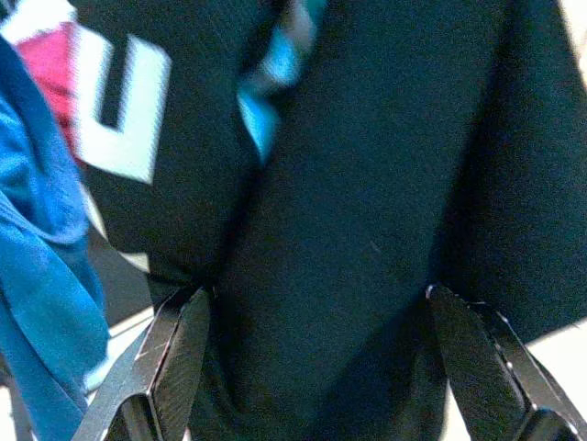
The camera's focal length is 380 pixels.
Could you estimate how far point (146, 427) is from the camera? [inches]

2.7 in

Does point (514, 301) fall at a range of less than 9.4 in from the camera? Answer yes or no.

yes

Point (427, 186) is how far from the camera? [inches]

3.5 in

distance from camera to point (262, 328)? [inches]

3.7 in

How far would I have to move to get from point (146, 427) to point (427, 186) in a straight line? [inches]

3.0 in

